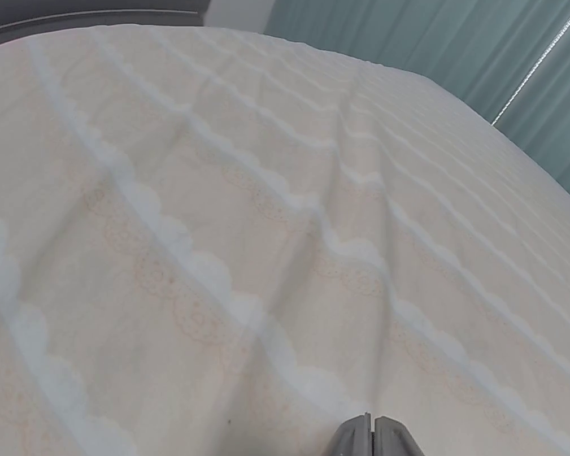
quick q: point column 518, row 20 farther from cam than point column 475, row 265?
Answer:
yes
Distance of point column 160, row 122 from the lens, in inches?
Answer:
8.6
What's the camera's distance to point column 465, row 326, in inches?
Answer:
6.1
